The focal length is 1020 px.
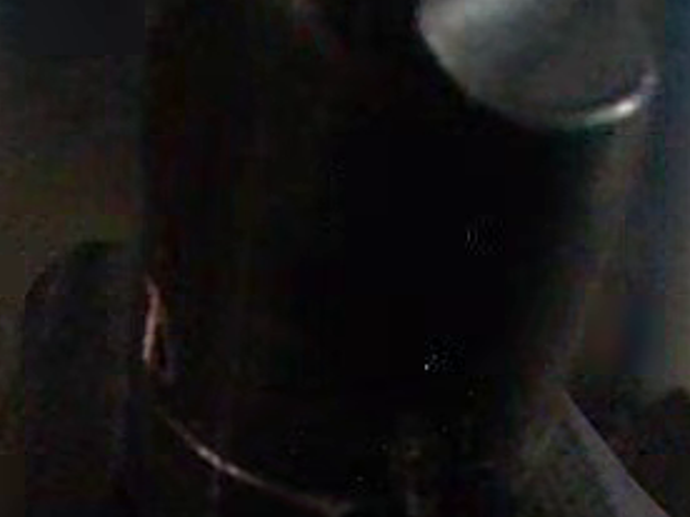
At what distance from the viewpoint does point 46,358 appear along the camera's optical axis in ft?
0.223

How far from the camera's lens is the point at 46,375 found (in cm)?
6.7

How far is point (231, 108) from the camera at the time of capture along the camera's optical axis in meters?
0.054

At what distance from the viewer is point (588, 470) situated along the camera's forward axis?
69 millimetres

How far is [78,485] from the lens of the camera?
0.200 ft

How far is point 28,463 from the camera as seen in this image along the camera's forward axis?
0.201 ft

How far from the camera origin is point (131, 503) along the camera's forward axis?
0.061 metres

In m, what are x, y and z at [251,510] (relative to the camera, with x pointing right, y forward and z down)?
(-0.005, 0.055, 0.014)

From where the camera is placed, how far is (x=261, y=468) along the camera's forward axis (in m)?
0.054
